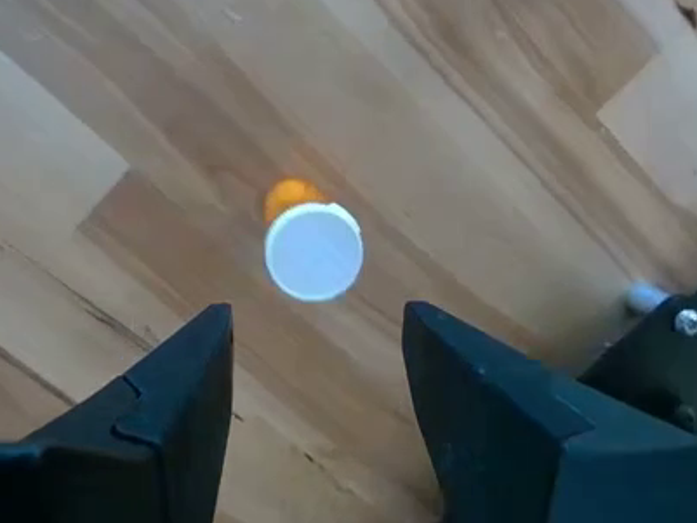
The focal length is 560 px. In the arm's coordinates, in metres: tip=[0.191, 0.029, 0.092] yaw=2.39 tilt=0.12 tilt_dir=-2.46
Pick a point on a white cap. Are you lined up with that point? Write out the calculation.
White cap: pixel (315, 242)
Spot straight below the gripper: (310, 263)
Gap right in the image ≈ 0.001 m
Gap up in the image ≈ 0.006 m
Image right, in the arm's axes = (cos(yaw), sin(yaw)) = (cos(2.39), sin(2.39)) = (-0.731, 0.683)
Image up, in the arm's axes = (-sin(yaw), cos(yaw)) = (-0.683, -0.731)
Move = gap right × image right + gap up × image up = 0.001 × (-0.731, 0.683) + 0.006 × (-0.683, -0.731) = (-0.005, -0.004) m
Goal = tip + move = (0.191, 0.029) + (-0.005, -0.004) = (0.186, 0.025) m
Distance to move = √((-0.005)² + (-0.004)²) = 0.006 m
Lined up (within 0.02 m)? 0.006 < 0.02, so yes
